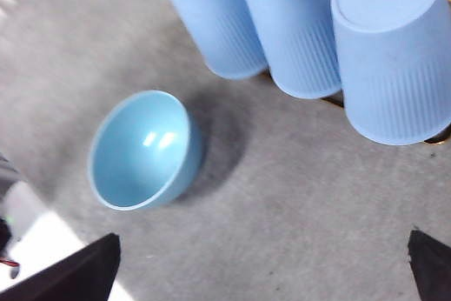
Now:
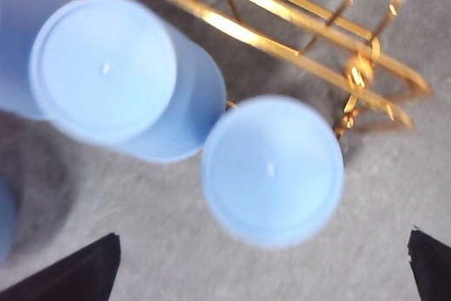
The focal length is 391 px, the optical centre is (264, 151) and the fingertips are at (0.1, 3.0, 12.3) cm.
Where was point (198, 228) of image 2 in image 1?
[336, 176]
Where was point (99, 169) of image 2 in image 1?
[263, 131]
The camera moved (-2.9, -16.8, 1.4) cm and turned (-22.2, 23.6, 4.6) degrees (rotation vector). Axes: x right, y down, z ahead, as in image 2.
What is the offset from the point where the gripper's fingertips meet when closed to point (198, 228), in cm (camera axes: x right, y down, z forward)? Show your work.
Same point in image 1: (336, 176)
Lens distortion: small
Corrected for the turn = (336, 176) rotated by (22.2, -23.6, -4.6) degrees = (165, 18)
Shift in y = 18 − 228 = -210 px
Pixels from centre = 18 − 151 = -133 px
Depth = (focal length × move down − pixels from centre × move ahead) ÷ shift = (391 × (-16.8) − (-133) × 1.4) ÷ (-210) = (-6568.8 − (-186.2)) ÷ (-210) = -6382.6 ÷ (-210) = 30.4 cm
Right of the camera = (x − centre x) × depth ÷ focal length = (198 − 264) × 30.4 ÷ 391 = -5.1 cm
Down from the camera = (y − centre y) × depth ÷ focal length = (228 − 151) × 30.4 ÷ 391 = 6.0 cm
From the fingertips = (right, down, depth) − fingertips = (-5.1, 6.0, 30.4) − (0.1, 3.0, 12.3) = (-5.2, 3.0, 18.1) cm
Between the fingers? no
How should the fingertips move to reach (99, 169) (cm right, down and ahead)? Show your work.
Same point in image 1: (263, 131)
Lens distortion: small
Corrected for the turn = (263, 131) rotated by (22.2, -23.6, -4.6) degrees = (71, -38)
Shift in y = -38 − 169 = -207 px
Pixels from centre = -38 − 151 = -189 px
Depth = (focal length × move down − pixels from centre × move ahead) ÷ shift = (391 × (-16.8) − (-189) × 1.4) ÷ (-207) = (-6568.8 − (-264.6)) ÷ (-207) = -6304.2 ÷ (-207) = 30.5 cm
Right of the camera = (x − centre x) × depth ÷ focal length = (99 − 264) × 30.5 ÷ 391 = -12.9 cm
Down from the camera = (y − centre y) × depth ÷ focal length = (169 − 151) × 30.5 ÷ 391 = 1.4 cm
From the fingertips = (right, down, depth) − fingertips = (-12.9, 1.4, 30.5) − (0.1, 3.0, 12.3) = (-13.0, -1.6, 18.2) cm
Between the fingers? no
